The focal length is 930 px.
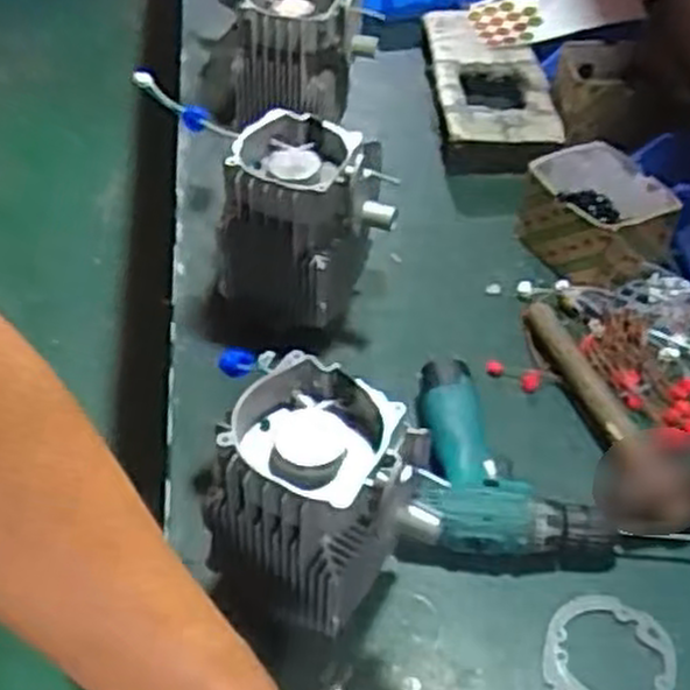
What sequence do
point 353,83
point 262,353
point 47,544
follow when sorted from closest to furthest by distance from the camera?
point 47,544 < point 262,353 < point 353,83

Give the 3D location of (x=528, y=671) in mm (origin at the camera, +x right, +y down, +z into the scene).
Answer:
(145, 259, 734)

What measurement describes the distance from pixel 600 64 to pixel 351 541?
0.879 m

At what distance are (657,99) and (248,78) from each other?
51.7cm

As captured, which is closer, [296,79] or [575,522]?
[575,522]

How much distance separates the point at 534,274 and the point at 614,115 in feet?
0.984

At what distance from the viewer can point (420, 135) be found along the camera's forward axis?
127.3 centimetres

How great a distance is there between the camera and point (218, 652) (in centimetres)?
36.6

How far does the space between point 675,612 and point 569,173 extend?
52.7 cm

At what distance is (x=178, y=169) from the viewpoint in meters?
1.241

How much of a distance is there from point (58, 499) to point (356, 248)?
0.613 meters

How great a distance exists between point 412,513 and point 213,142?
0.712 metres

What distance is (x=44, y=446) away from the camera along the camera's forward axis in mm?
337

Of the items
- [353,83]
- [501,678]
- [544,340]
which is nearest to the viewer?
[501,678]

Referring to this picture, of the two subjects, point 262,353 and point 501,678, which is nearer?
point 501,678

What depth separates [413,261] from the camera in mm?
1106

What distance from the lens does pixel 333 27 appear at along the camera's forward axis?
1.077 m

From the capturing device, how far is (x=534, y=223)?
107.4 centimetres

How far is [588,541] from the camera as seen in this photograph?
31.28 inches

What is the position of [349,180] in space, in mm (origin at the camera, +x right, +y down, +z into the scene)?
(3, -150, 858)

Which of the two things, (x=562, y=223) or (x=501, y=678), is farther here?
(x=562, y=223)

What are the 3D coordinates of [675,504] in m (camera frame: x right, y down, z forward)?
(0.306, 0.149, 0.874)

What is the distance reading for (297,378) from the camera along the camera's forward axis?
0.694 m
